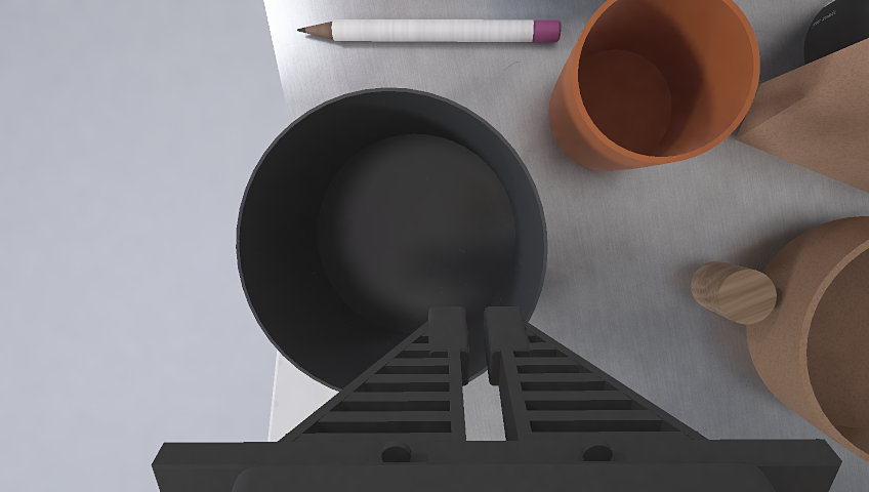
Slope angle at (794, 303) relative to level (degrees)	90
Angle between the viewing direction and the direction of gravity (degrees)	7
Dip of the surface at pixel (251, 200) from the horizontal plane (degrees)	90
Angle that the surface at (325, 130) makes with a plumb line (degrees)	2
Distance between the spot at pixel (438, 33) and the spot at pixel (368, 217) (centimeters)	9
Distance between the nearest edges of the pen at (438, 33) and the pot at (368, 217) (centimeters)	4
